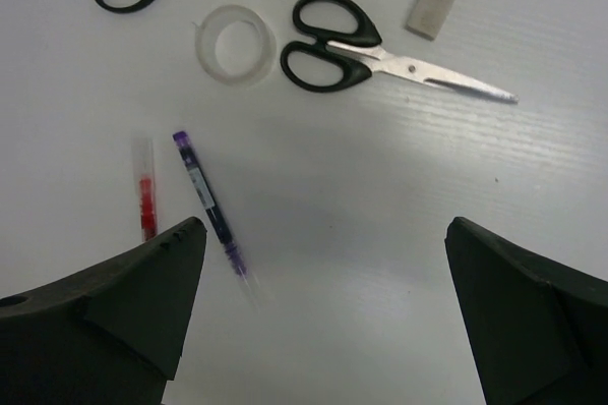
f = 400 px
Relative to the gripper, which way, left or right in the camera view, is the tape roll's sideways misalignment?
Left
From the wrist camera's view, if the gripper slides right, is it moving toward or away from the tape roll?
Away from
